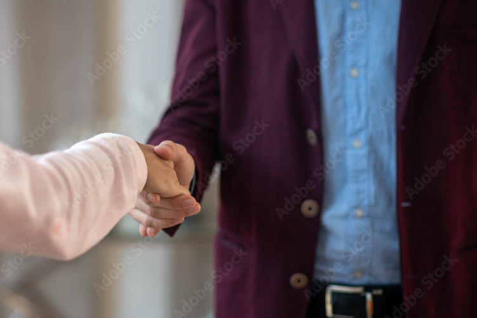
Straight-line distance, the silver belt buckle at (349, 291) to the black leather belt at (361, 301) in cm? Return JSON.
Answer: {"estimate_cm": 1.6}
What's the depth to the silver belt buckle in cm? Return JSON.
Answer: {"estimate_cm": 77.2}
